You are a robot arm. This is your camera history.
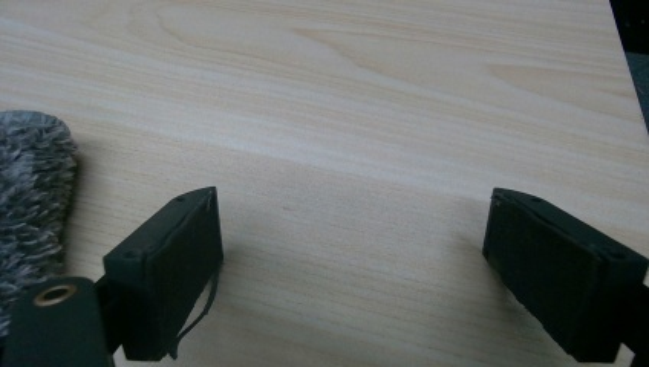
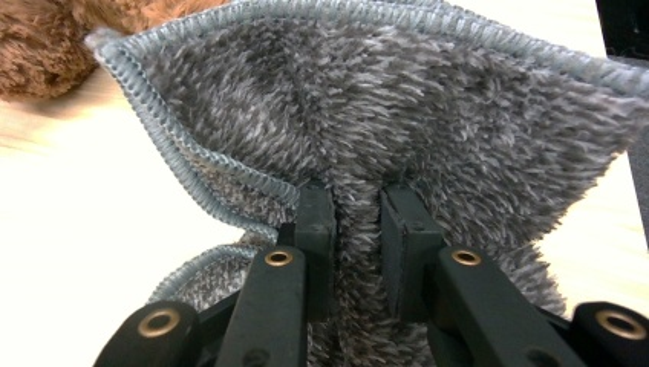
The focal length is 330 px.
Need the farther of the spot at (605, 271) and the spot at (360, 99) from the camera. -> the spot at (605, 271)
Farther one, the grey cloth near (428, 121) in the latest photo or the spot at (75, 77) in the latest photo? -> the spot at (75, 77) in the latest photo
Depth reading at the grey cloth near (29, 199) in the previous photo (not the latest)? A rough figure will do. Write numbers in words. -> ten centimetres
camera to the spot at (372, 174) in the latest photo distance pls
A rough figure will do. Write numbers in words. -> ten centimetres
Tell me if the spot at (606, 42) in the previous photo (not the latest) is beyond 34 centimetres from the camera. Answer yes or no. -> no
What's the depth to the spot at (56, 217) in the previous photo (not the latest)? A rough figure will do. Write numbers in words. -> ten centimetres
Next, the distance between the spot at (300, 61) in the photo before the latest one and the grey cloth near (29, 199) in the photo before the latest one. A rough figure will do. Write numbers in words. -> eleven centimetres
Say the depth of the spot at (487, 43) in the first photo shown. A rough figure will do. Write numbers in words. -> fifteen centimetres
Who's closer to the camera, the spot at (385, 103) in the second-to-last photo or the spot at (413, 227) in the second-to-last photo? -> the spot at (413, 227) in the second-to-last photo
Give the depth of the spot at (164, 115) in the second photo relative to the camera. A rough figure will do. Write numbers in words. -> nine centimetres
